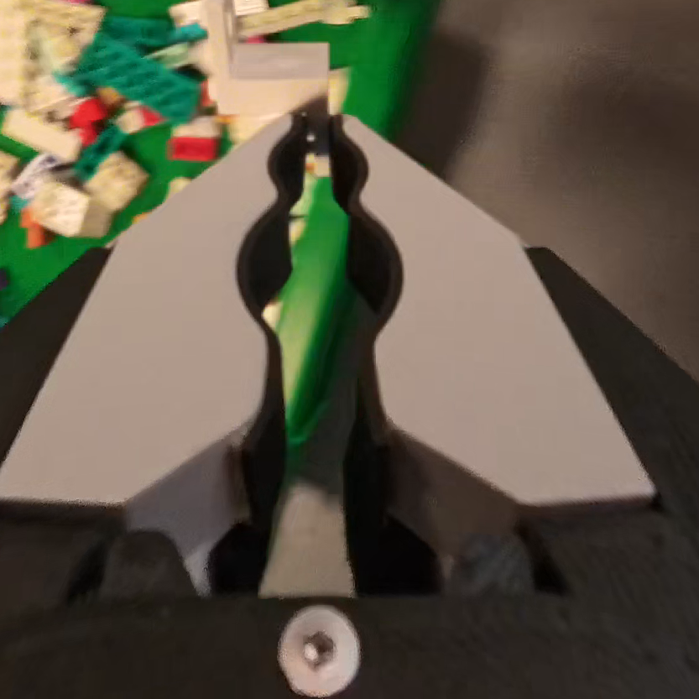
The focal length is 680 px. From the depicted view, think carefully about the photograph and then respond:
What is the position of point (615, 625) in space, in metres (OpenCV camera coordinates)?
(0.020, 0.020, 0.059)

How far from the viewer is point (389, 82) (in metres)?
0.17

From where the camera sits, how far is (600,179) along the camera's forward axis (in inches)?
8.25

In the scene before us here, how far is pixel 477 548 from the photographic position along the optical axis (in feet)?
0.22

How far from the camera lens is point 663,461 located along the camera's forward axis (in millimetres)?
74

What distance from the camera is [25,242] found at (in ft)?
0.88

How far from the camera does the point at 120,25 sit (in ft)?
0.74

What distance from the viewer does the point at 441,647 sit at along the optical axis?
0.06 meters

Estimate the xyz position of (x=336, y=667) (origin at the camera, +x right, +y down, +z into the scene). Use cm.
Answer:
(-0.1, 2.3, 5.9)

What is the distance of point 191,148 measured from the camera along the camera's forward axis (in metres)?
0.23

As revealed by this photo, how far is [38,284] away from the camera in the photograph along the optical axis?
10.74 inches
